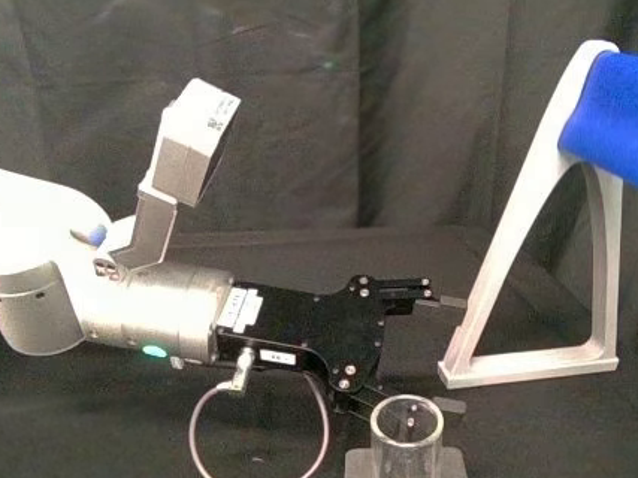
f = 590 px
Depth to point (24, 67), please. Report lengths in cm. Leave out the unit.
71.2
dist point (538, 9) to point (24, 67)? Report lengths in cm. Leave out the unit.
61.2
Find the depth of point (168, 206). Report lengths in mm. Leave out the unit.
282
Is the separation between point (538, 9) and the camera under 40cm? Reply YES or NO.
NO.
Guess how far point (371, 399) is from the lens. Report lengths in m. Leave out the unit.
0.322
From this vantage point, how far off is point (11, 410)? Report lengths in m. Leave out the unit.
0.453
